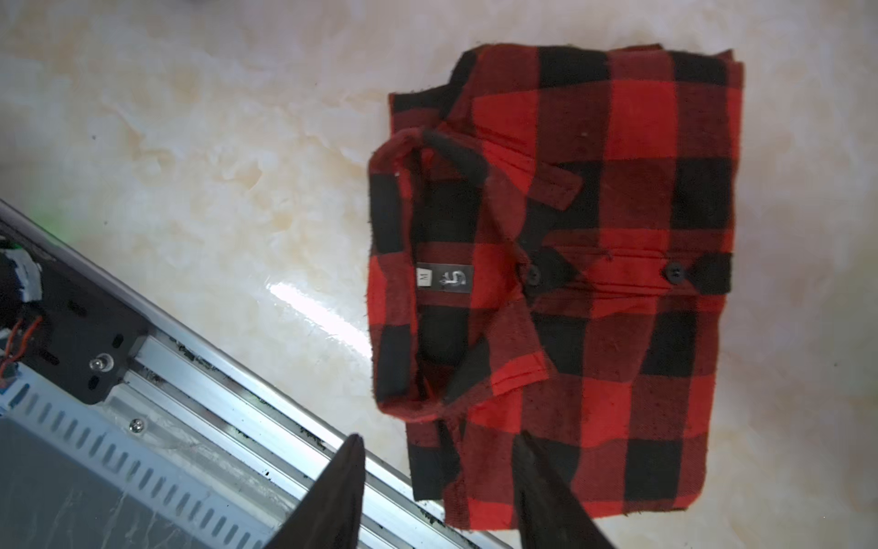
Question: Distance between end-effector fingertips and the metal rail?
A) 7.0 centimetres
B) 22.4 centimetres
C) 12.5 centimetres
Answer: B) 22.4 centimetres

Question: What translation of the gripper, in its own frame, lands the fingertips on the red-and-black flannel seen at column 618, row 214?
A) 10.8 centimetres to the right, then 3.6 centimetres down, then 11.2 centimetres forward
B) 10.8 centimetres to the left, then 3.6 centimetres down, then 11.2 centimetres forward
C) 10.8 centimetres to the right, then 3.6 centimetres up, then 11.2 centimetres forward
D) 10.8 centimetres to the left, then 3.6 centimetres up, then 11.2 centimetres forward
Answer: C) 10.8 centimetres to the right, then 3.6 centimetres up, then 11.2 centimetres forward

